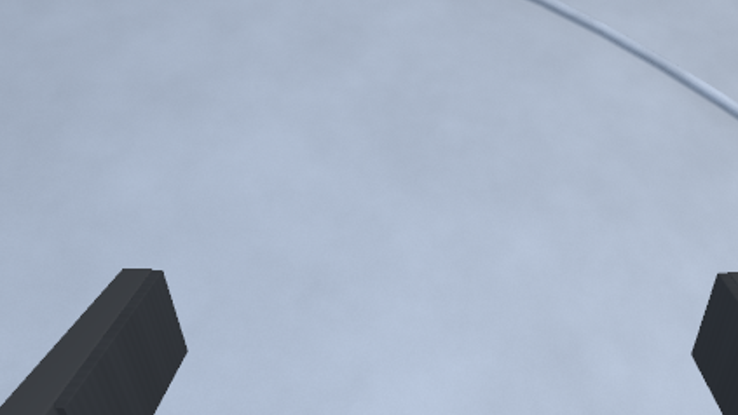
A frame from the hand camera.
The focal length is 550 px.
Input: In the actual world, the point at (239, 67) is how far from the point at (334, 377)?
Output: 15.8 centimeters.
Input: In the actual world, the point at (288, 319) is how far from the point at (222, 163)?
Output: 7.9 centimeters.
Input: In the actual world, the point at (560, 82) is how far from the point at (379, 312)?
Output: 15.8 centimeters.
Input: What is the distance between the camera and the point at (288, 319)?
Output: 22.6 centimeters.
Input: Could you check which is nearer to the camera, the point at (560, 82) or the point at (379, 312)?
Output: The point at (379, 312).
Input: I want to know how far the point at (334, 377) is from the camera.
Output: 21.6 centimeters.
